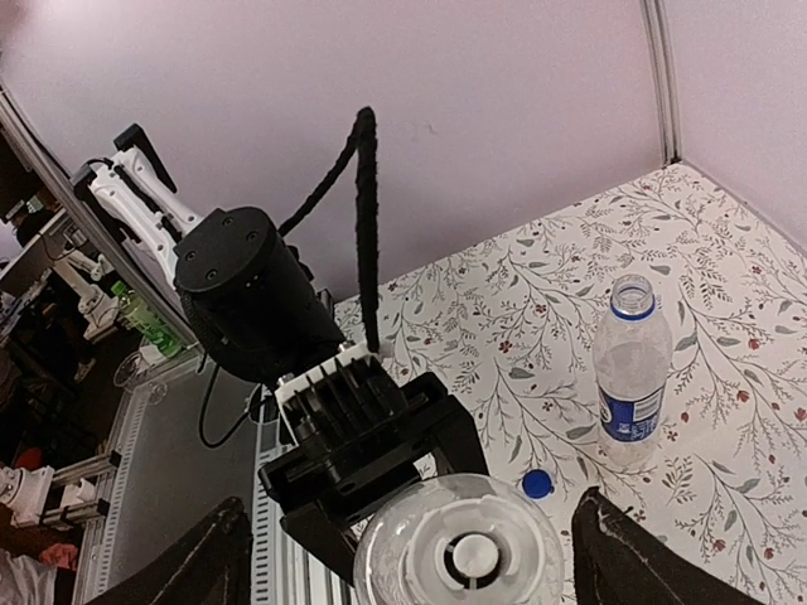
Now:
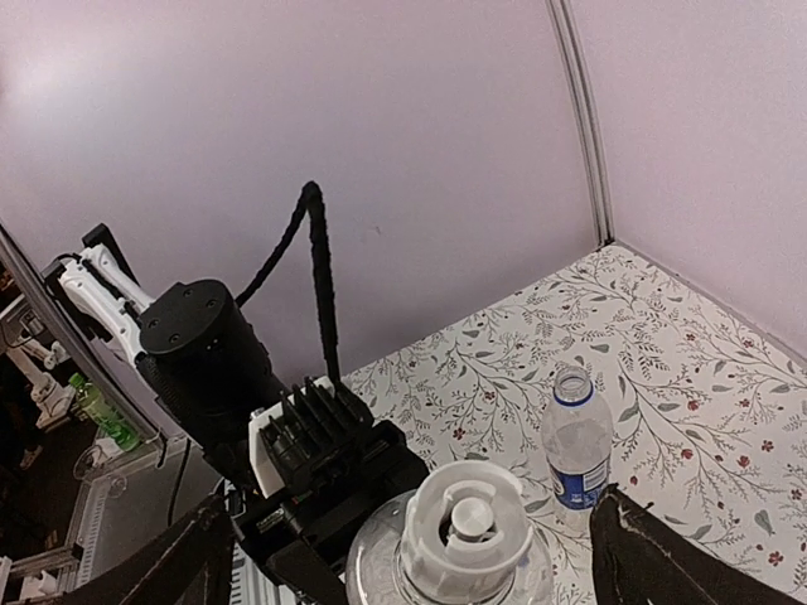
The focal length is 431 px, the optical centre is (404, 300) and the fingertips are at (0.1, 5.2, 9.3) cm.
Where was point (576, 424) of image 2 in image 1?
[632, 344]
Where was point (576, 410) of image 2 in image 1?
[635, 326]
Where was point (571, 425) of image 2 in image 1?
[626, 345]
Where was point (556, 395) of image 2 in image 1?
[614, 306]
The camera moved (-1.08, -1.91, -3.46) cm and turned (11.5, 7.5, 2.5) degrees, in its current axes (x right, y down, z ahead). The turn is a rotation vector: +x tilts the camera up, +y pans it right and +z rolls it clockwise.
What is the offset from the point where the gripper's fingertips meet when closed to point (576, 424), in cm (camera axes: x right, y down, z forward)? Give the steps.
Match in image 1: (632, 344)
Lens distortion: too large to triangulate
Depth by eye ≈ 30.0 cm
Right of the camera ≈ 13.0 cm
Down from the camera ≈ 9.4 cm
Offset = (right, down, depth) - fingertips = (13.0, 9.4, 30.0) - (0.1, 5.2, 9.3) = (12.9, 4.2, 20.7) cm
Would the fingertips close on that exact spot? no
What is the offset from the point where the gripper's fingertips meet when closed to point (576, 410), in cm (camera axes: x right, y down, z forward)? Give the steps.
Match in image 1: (635, 326)
Lens distortion: too large to triangulate
Depth by eye ≈ 29.4 cm
Right of the camera ≈ 12.7 cm
Down from the camera ≈ 8.1 cm
Offset = (right, down, depth) - fingertips = (12.7, 8.1, 29.4) - (0.1, 5.2, 9.3) = (12.6, 2.9, 20.1) cm
Would the fingertips close on that exact spot? no
